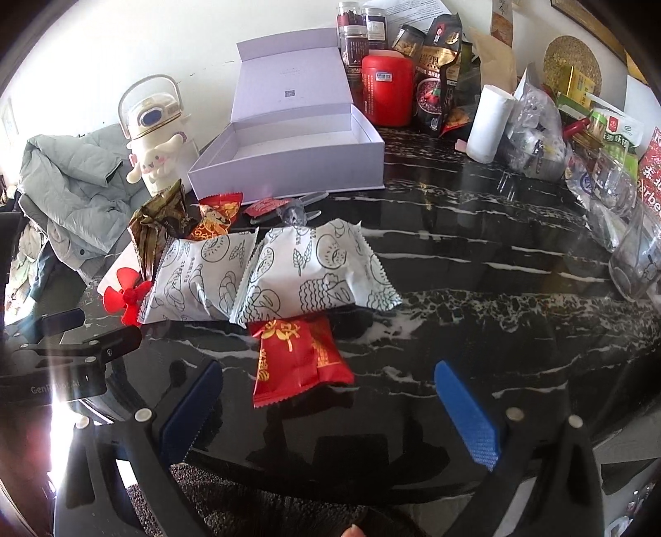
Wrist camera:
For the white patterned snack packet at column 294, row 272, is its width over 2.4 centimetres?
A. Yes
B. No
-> A
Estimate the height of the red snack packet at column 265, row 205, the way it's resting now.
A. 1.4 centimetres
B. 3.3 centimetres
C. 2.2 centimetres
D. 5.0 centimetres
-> B
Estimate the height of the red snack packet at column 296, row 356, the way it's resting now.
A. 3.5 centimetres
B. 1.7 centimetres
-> A
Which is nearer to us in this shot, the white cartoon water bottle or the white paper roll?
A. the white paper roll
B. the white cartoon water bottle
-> B
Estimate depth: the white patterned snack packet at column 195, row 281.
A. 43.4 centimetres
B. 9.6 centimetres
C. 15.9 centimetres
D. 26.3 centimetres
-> C
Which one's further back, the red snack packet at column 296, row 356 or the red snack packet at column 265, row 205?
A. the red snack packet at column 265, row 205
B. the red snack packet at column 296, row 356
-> A
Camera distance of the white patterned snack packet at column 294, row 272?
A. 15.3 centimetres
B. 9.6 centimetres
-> A
